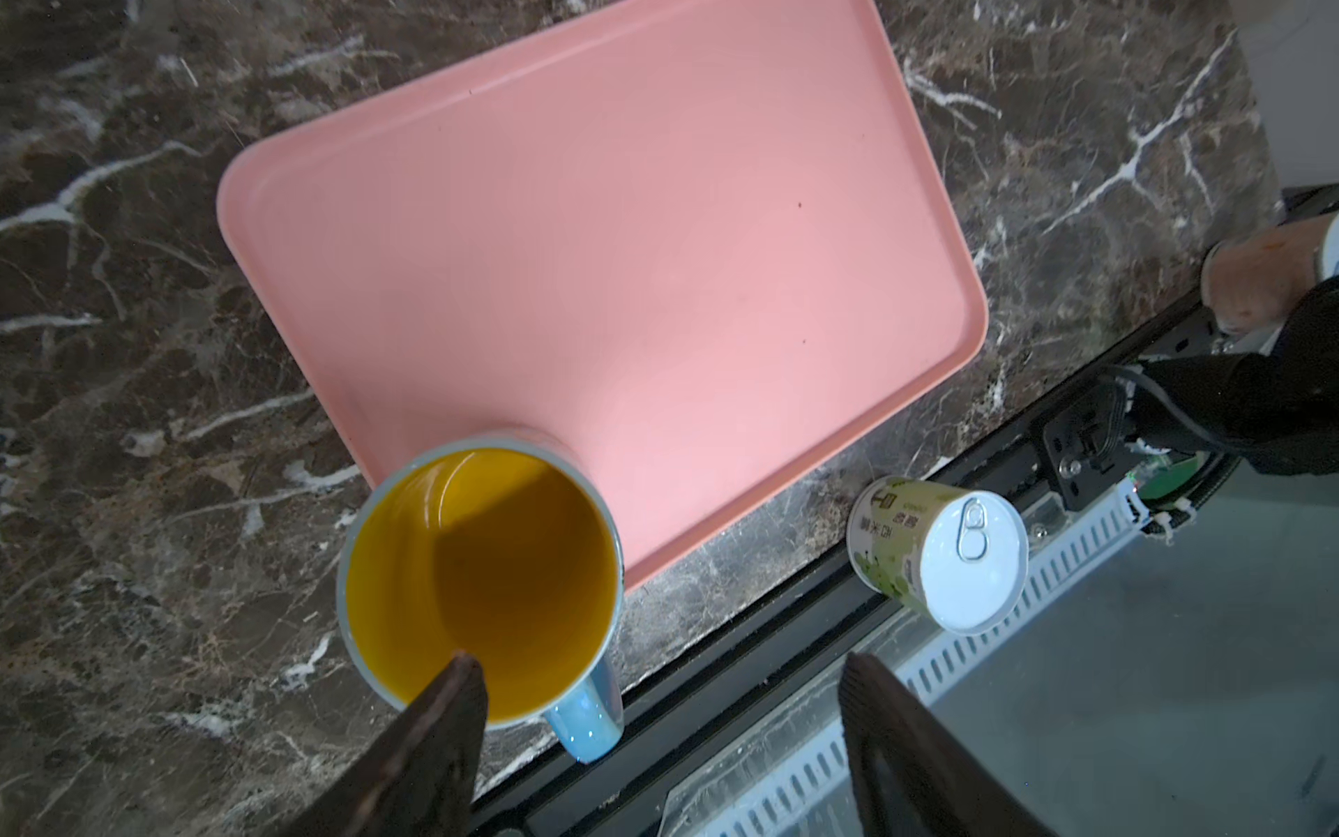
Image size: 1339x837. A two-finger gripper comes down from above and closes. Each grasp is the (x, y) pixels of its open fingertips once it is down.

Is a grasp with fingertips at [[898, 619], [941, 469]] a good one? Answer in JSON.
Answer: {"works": true}

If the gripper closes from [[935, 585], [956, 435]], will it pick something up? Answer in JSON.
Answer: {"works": false, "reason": "finger_hits_object"}

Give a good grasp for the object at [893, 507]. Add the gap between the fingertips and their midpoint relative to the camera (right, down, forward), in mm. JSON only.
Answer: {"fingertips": [[909, 623], [953, 473]], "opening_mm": 90, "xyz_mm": [164, 74, 288]}

